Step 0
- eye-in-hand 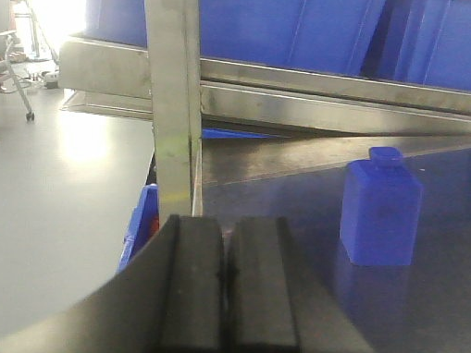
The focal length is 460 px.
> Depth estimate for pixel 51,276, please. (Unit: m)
roughly 1.48 meters
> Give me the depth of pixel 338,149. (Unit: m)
roughly 0.58 meters
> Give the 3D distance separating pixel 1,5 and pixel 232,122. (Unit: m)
roughly 2.57 meters
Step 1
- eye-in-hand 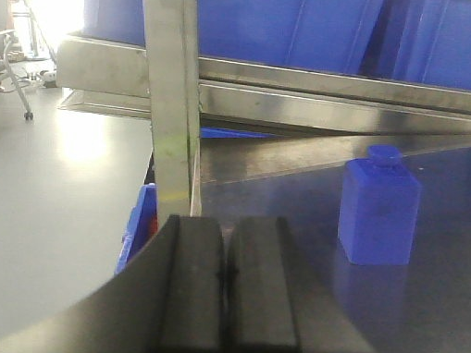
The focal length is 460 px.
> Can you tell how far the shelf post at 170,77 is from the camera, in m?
roughly 0.56 meters
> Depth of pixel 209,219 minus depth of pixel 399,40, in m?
roughly -0.57 meters
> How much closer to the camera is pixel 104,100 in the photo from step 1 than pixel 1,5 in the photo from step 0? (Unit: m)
1.96 meters
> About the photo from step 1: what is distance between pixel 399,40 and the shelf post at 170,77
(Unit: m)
roughly 0.36 meters
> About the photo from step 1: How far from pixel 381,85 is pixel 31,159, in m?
roughly 2.04 meters
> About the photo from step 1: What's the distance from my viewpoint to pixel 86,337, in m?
roughly 0.07 meters
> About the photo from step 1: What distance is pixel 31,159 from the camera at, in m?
roughly 2.28 meters
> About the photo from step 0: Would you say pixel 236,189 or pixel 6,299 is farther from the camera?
pixel 6,299
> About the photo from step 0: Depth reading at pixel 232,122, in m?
roughly 0.61 meters
